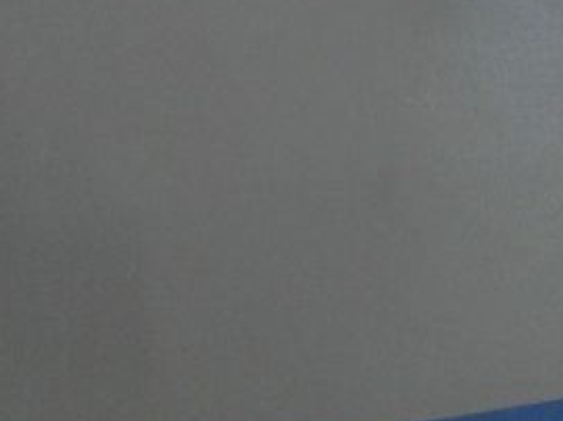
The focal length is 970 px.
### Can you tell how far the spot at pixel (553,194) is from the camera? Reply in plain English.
In camera coordinates, the spot at pixel (553,194) has a depth of 13.3 inches.

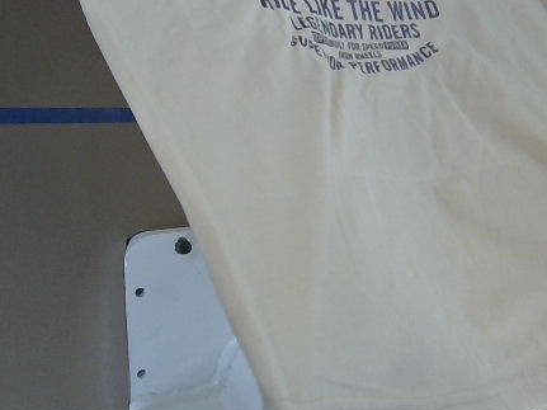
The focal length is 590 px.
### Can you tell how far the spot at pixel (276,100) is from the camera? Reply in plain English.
In camera coordinates, the spot at pixel (276,100) has a depth of 13.8 inches.

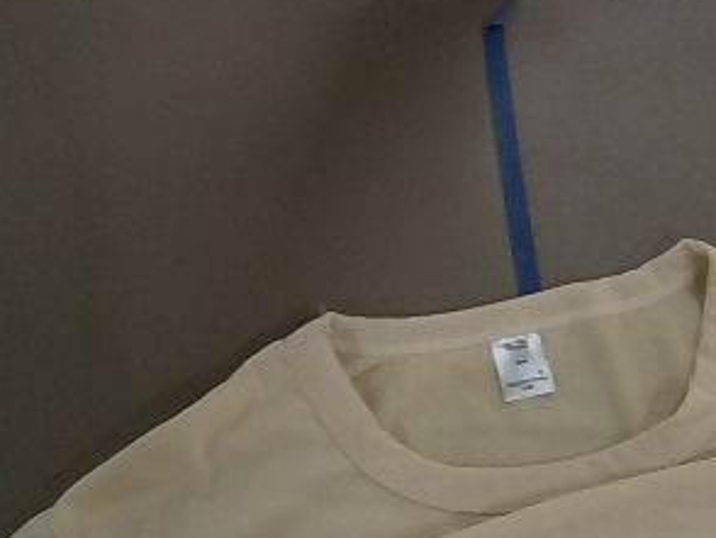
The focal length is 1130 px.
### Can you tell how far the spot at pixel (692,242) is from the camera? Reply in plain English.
In camera coordinates, the spot at pixel (692,242) has a depth of 18.9 inches.

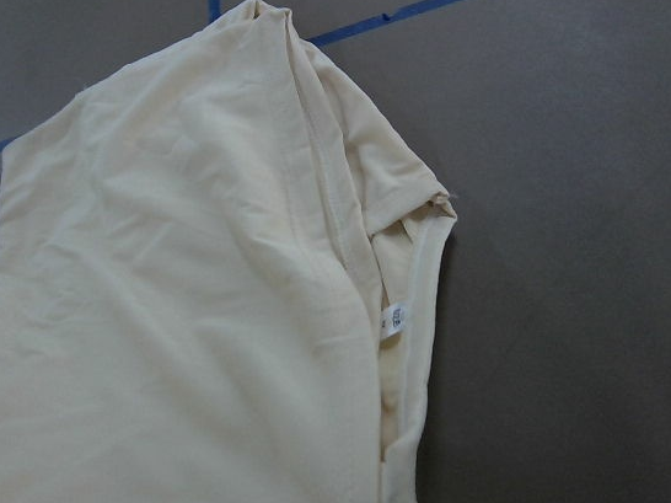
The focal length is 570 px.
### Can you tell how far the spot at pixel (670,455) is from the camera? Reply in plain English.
In camera coordinates, the spot at pixel (670,455) has a depth of 9.5 inches.

